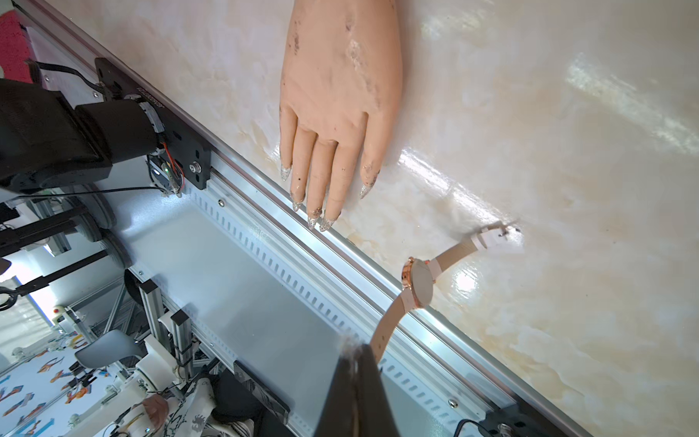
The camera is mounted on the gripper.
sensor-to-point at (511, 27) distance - 135 mm
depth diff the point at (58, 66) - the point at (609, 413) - 139 mm
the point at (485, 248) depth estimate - 191 mm
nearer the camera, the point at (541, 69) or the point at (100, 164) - The point at (541, 69)
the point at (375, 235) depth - 236 mm
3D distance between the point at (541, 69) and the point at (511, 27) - 26 mm
